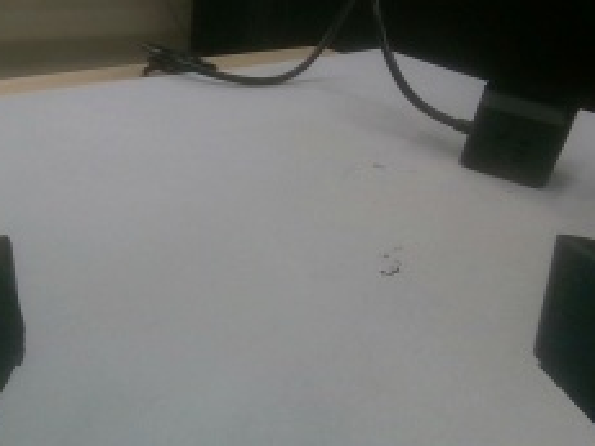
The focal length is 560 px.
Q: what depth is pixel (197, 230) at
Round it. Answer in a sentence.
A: The camera sees pixel (197, 230) at a depth of 0.28 m.
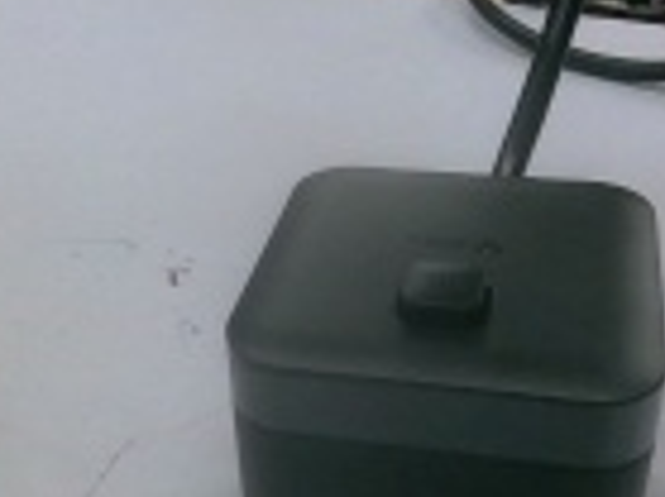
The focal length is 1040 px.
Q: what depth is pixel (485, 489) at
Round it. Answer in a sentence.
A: The camera sees pixel (485, 489) at a depth of 0.14 m.
